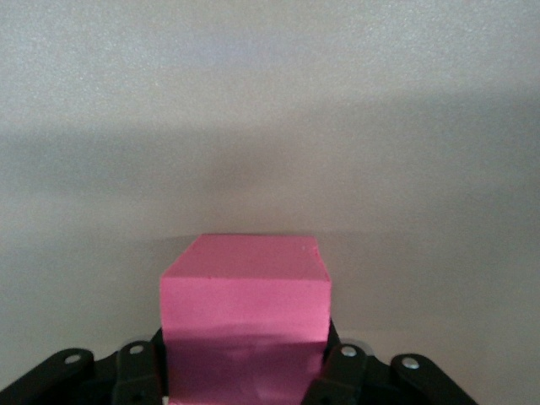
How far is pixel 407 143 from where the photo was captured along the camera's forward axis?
15.0 cm

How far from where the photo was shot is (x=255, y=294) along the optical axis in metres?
0.11

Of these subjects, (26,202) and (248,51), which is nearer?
(248,51)

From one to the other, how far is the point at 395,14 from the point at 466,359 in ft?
0.62

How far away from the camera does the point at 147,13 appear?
0.442 feet

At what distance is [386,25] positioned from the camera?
13.4cm

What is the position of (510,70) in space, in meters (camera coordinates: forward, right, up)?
(0.138, 0.101, 0.058)

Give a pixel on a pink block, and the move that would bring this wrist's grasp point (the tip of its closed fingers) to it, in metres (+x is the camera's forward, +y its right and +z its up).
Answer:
(245, 317), offset (-0.052, 0.001, 0.024)

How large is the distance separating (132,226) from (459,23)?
0.17m

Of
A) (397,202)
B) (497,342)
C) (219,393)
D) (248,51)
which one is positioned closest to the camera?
(219,393)

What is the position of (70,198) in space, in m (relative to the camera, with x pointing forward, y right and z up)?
(0.164, -0.102, 0.004)

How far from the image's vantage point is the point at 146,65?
0.14 metres

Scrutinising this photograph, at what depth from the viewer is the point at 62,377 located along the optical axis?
96mm

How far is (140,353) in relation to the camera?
11.1 centimetres

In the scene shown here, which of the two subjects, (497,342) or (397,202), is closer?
(397,202)

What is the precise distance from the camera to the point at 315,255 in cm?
13.9

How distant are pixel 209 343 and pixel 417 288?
117mm

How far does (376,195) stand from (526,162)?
0.07 metres
